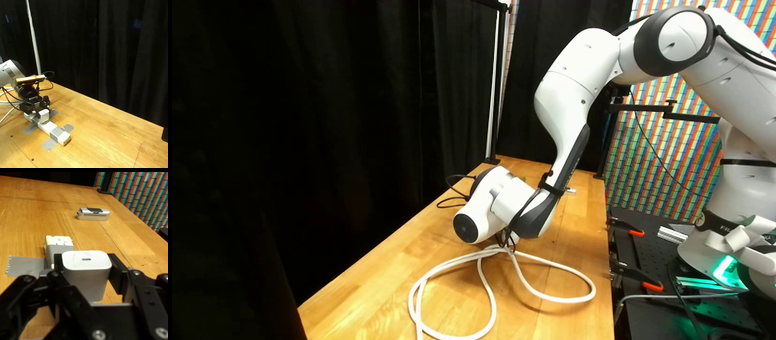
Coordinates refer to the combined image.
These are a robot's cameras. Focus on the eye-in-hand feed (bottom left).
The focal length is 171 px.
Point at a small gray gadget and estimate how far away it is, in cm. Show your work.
Position in the image: (92, 216)
Edges: (76, 213), (109, 214)
Size in pixels = sqrt((109 - 76)**2 + (214 - 213)**2) = 33 px
Actual size ~ 8.7 cm
Distance from the camera = focal length * actual size / size in pixels = 171 * 8.7 / 33 = 45.1 cm
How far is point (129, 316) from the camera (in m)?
0.09
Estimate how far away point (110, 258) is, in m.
0.17
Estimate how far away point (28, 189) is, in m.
0.57
